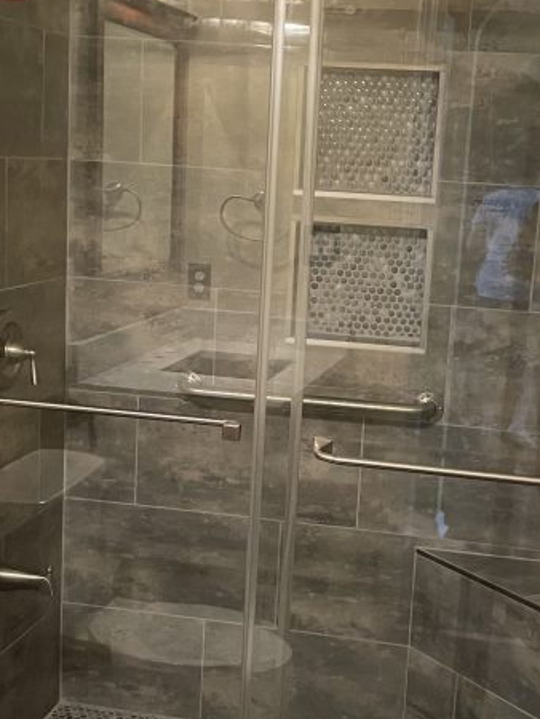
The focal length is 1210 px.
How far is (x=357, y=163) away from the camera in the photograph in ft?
8.59

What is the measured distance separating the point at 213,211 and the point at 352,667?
1.09 m

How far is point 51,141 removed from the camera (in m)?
2.63

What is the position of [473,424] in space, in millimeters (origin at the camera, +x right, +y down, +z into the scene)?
(455, 145, 2695)

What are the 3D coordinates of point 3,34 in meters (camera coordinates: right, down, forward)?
(-0.54, -0.66, 2.52)

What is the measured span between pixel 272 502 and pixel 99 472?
45 centimetres

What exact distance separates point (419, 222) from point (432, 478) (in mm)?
577

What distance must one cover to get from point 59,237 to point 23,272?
0.36 feet

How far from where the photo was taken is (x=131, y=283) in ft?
8.74

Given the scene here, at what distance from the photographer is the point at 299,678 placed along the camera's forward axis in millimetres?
2653

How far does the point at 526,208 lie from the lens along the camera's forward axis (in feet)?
8.54

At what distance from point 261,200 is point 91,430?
66cm

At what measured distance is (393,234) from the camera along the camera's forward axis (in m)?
2.67

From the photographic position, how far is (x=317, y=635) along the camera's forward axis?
269 centimetres

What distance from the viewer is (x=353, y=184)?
8.60ft

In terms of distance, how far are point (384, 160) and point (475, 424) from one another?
614mm

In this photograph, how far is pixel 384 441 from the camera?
2.74 metres

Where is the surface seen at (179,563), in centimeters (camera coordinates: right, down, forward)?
(-20, 46, 275)
